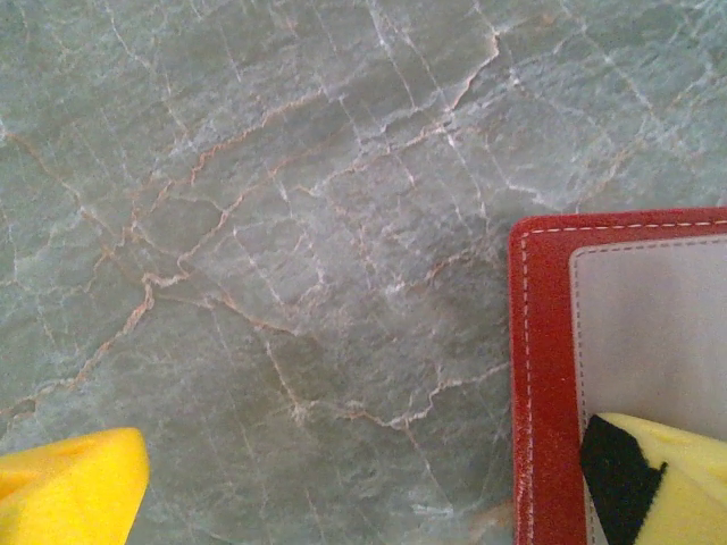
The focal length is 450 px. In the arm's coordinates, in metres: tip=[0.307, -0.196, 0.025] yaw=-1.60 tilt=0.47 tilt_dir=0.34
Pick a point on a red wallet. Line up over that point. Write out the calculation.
Red wallet: at (632, 256)
Going straight down, the gripper lands at: (375, 415)
Offset right in the picture ≈ 0.055 m
Offset up in the picture ≈ 0.037 m
Picture right, in the arm's axes = (cos(yaw), sin(yaw)) = (cos(-1.60), sin(-1.60)) = (-0.029, -1.000)
Picture up, in the arm's axes = (-sin(yaw), cos(yaw)) = (1.000, -0.029)
Move = offset right × picture right + offset up × picture up = 0.055 × (-0.029, -1.000) + 0.037 × (1.000, -0.029) = (0.035, -0.056) m
New position = tip + move = (0.307, -0.196) + (0.035, -0.056) = (0.342, -0.252) m
Distance to move = √(0.035² + (-0.056)²) = 0.066 m
Lined up to begin with (within 0.02 m)? 0.066 ≥ 0.02, so no
